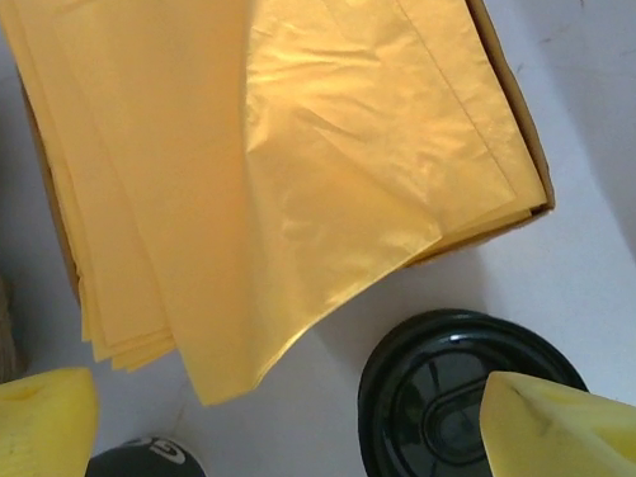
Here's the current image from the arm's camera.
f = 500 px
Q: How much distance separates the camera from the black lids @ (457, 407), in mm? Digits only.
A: 215
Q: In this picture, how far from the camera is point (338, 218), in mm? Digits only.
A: 181
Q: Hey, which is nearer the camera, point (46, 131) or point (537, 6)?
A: point (46, 131)
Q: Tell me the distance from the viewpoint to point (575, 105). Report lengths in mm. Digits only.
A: 264
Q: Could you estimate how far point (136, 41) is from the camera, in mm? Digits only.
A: 226
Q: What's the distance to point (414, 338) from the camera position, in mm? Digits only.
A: 205
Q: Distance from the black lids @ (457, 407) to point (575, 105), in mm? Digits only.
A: 166
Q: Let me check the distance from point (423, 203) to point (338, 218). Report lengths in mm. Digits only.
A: 48
